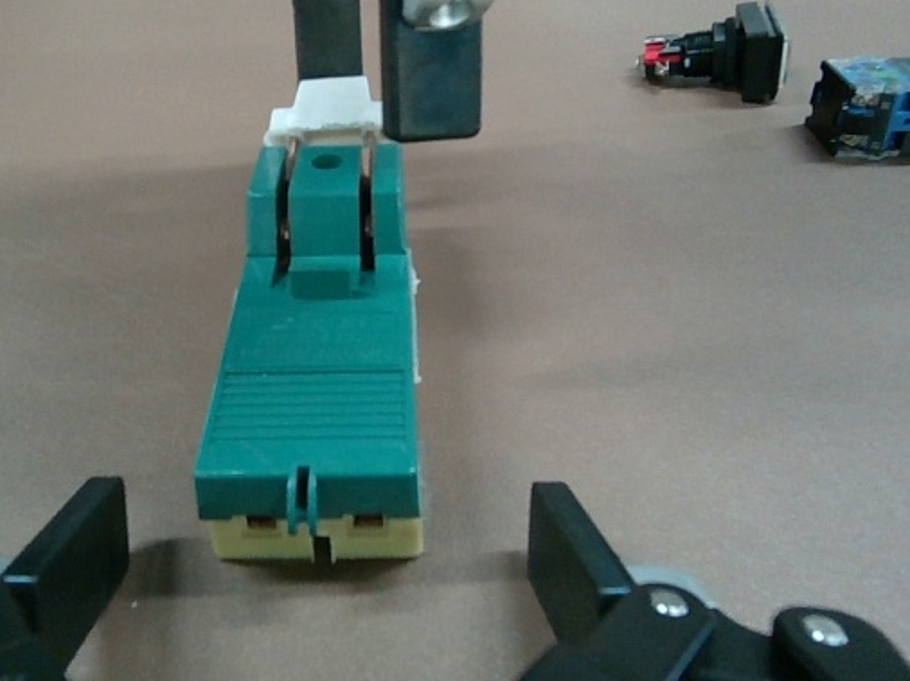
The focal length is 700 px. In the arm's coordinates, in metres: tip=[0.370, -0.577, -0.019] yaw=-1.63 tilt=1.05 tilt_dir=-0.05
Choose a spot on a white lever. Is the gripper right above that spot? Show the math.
White lever: at (326, 108)
Going straight down, the gripper lands at: (328, 520)
Offset right in the picture ~ -0.001 m
Offset up in the picture ~ 0.098 m
Picture right, in the arm's axes = (cos(yaw), sin(yaw)) = (cos(-1.63), sin(-1.63)) = (-0.059, -0.998)
Picture up, in the arm's axes = (-sin(yaw), cos(yaw)) = (0.998, -0.059)
Move = offset right * picture right + offset up * picture up = -0.001 * (-0.059, -0.998) + 0.098 * (0.998, -0.059) = (0.098, -0.005) m
Goal = tip + move = (0.370, -0.577) + (0.098, -0.005) = (0.468, -0.582) m
Length of the move = sqrt(0.098**2 + (-0.005)**2) = 0.098 m
Lined up (within 0.02 m)? 0.098 >= 0.02, so no
